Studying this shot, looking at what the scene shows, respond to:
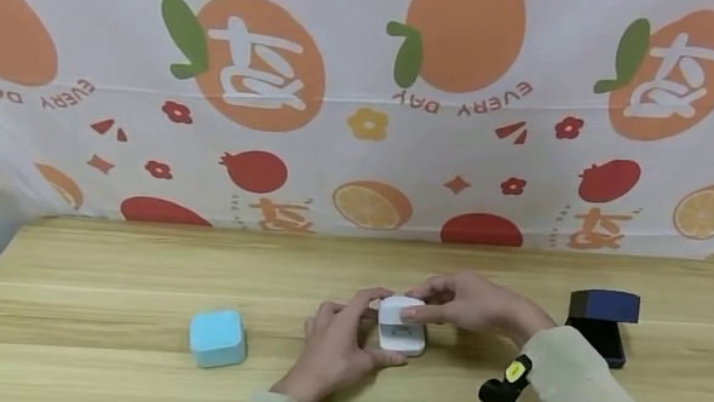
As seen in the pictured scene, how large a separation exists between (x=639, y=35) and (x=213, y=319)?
0.523 m

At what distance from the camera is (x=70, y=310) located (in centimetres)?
68.3

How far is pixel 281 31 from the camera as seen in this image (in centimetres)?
55.6

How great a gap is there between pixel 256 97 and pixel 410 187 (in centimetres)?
20.7

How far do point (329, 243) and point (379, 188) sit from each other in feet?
0.432

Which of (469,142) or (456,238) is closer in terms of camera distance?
(469,142)

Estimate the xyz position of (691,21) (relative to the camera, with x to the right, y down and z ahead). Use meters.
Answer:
(0.310, -0.185, 0.528)

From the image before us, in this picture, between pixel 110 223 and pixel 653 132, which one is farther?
pixel 110 223

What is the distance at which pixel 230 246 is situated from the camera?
2.553 feet

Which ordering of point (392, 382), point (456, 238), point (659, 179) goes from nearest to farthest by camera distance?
point (392, 382)
point (659, 179)
point (456, 238)

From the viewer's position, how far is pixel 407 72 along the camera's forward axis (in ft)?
1.886

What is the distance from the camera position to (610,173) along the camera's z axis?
0.664m

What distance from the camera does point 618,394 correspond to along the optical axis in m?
0.427

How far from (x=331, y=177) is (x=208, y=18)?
0.745 feet

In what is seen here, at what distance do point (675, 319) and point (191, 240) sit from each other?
2.111 ft

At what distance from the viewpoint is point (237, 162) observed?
687 millimetres

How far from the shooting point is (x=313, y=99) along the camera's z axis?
0.608 meters

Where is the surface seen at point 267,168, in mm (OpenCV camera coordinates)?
(-102, -39, 693)

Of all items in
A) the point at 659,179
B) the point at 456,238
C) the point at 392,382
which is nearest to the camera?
the point at 392,382

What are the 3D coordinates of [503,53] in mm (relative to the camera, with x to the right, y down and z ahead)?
(139, -153, 554)

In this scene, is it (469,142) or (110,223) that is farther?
(110,223)

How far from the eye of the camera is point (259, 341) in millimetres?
646

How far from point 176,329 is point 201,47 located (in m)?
0.334
